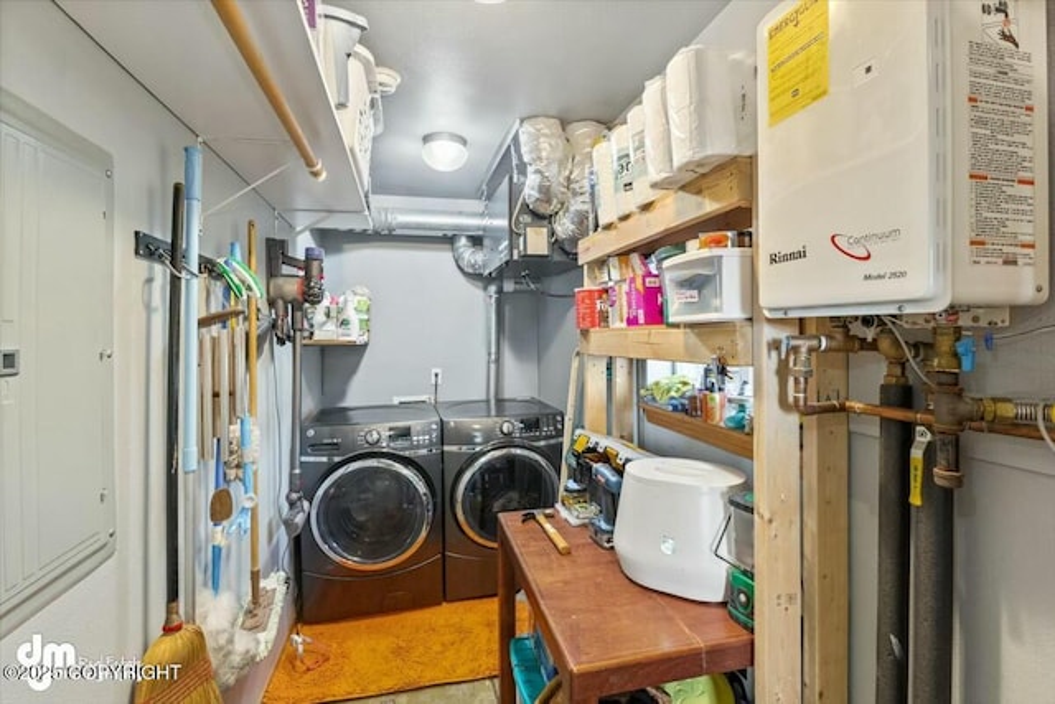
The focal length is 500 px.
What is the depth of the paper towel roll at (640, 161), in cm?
150.0
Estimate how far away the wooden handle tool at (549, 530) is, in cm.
175.2
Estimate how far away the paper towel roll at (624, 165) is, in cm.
161.0
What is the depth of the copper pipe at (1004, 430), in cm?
79.8
